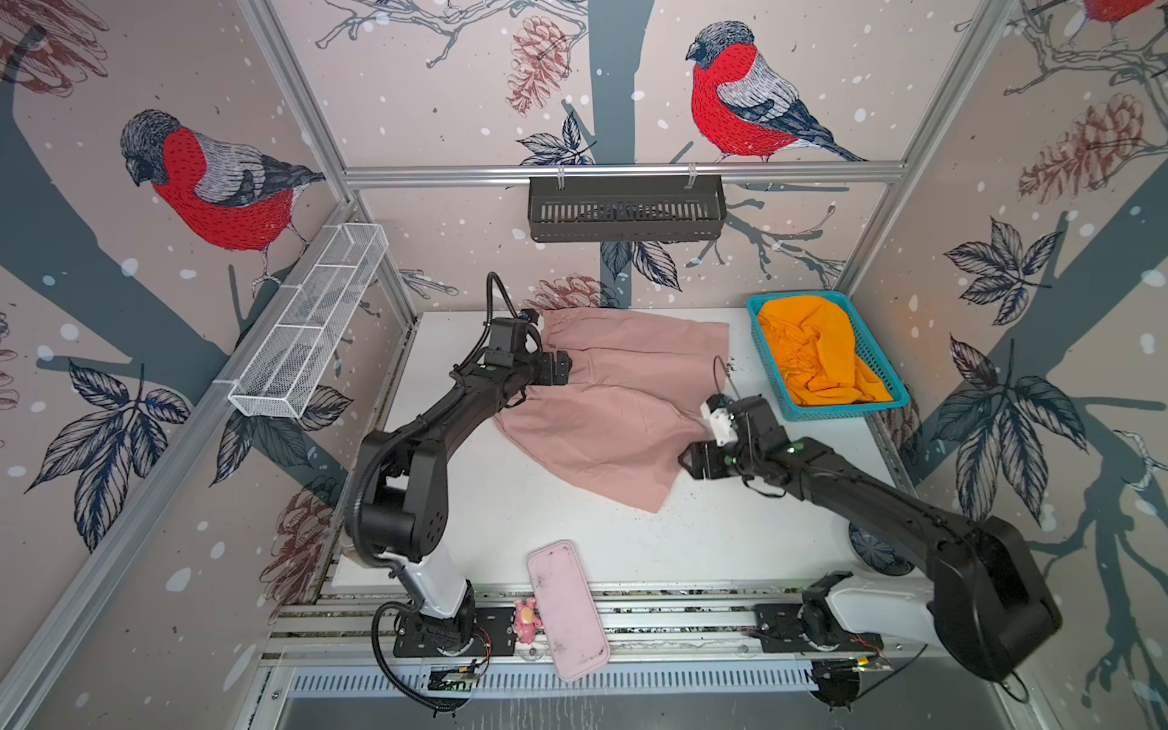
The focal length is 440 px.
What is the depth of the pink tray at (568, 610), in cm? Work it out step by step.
Actual span ~ 9.6 cm
Edges: (540, 619), (596, 602)
Apparent span = sqrt((596 - 540)**2 + (619 - 602)**2) = 59 px
Distance from the camera = focal length * actual span / apparent span = 440 * 9.6 / 59 = 71.6 cm
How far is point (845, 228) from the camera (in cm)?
106.1
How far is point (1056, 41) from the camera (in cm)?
63.2
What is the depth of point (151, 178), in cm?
57.2
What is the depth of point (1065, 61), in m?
0.62
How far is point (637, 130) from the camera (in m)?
0.91
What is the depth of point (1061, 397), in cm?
63.0
